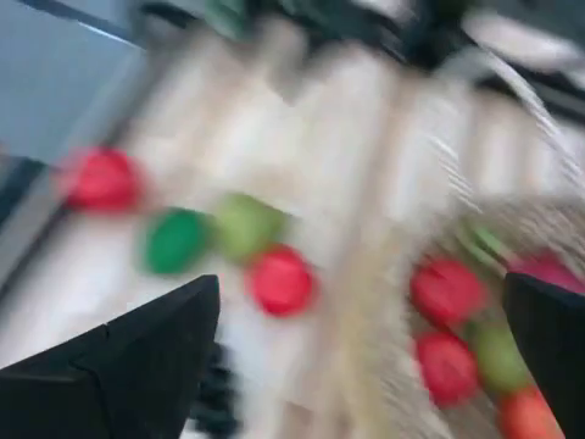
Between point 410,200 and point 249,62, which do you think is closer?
point 410,200

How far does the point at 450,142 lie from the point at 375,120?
12.2cm

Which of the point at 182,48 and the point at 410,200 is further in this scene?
the point at 182,48

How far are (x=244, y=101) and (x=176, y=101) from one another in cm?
9.7

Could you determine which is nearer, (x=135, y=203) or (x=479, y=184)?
(x=135, y=203)

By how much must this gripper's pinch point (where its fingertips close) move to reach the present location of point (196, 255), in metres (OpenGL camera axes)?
(-0.128, -0.021, -0.357)

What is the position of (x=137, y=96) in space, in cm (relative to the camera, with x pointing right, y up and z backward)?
(-21.7, 17.2, -57.4)

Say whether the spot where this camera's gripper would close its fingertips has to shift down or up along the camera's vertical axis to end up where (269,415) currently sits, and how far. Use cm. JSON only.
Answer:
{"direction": "down", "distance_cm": 19.5}

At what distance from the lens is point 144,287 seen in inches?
18.84

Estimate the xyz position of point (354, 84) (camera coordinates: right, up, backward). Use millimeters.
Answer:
(100, 216, -630)

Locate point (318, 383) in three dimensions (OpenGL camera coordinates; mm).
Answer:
(31, -188, -449)

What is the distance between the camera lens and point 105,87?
1.605 m

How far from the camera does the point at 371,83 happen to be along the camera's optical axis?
0.634 m

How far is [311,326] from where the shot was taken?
0.475 metres

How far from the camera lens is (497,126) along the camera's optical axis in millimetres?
622

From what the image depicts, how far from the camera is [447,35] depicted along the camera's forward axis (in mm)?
599

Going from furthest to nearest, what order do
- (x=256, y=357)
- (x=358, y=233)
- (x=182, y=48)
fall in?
(x=182, y=48)
(x=358, y=233)
(x=256, y=357)

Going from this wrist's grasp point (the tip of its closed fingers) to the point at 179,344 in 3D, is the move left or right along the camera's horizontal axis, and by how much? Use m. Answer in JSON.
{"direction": "left", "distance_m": 0.043}

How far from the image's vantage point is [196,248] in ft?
1.512

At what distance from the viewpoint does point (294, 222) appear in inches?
20.76

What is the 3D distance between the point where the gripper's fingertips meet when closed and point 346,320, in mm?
389

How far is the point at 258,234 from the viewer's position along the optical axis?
0.458 metres

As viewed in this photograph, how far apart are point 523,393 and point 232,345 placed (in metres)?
0.328

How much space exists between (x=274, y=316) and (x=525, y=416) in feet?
0.939

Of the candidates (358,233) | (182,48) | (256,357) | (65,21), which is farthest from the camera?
(65,21)

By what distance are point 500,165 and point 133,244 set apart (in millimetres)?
539

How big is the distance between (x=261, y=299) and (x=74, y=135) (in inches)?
54.25
